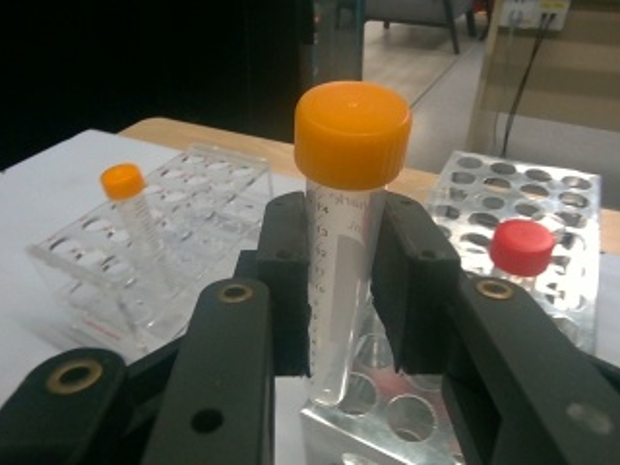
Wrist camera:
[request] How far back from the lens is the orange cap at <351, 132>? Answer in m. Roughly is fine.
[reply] about 0.06 m
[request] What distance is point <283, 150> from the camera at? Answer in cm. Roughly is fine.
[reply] about 54 cm
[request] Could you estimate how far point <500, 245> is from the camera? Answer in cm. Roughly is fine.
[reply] about 15 cm
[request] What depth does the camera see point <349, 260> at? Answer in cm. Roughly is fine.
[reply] about 9 cm
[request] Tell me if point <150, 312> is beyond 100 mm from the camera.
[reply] yes
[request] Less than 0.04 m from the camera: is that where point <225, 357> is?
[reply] no
